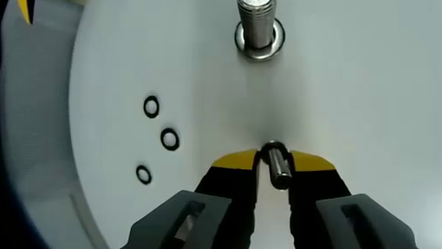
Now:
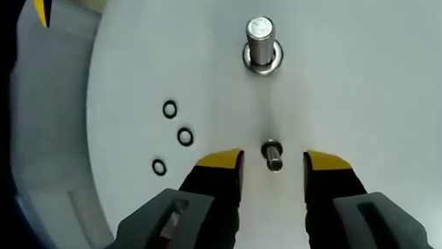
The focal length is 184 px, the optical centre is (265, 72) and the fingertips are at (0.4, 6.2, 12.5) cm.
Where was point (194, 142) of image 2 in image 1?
[180, 146]
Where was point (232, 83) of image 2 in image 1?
[223, 73]
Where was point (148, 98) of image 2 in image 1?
[129, 94]
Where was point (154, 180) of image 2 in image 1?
[140, 188]
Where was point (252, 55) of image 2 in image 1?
[247, 37]
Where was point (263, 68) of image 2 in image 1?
[261, 53]
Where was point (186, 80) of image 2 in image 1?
[169, 71]
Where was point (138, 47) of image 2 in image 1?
[119, 37]
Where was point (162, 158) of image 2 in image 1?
[146, 164]
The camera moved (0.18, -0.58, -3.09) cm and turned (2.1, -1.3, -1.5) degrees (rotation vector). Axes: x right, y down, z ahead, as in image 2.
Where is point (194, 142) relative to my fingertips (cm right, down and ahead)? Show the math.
Same point in image 1: (180, 146)
Lens distortion: too large to triangulate
Depth by eye ≈ 15.8 cm
Right of the camera ≈ -6.7 cm
Down from the camera ≈ 6.7 cm
Offset = (right, down, depth) - fingertips = (-6.7, 6.7, 15.8) - (0.4, 6.2, 12.5) = (-7.1, 0.5, 3.3) cm
Between the fingers? no
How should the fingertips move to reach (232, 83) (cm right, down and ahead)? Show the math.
Same point in image 1: (223, 73)
Lens distortion: small
With the camera's turn undone = (223, 73) rotated by (-2.1, 1.3, 1.5) degrees = (227, 79)
Parallax in x = 227 - 232 = -5 px, too small to triangulate
Depth by eye ≈ 17.3 cm
Right of the camera = (x - centre x) · depth / focal length = (232 - 265) · 17.3 / 184 = -3.1 cm
Down from the camera = (y - centre y) · depth / focal length = (83 - 72) · 17.3 / 184 = 1.0 cm
Offset = (right, down, depth) - fingertips = (-3.1, 1.0, 17.3) - (0.4, 6.2, 12.5) = (-3.5, -5.2, 4.8) cm
Between the fingers? no
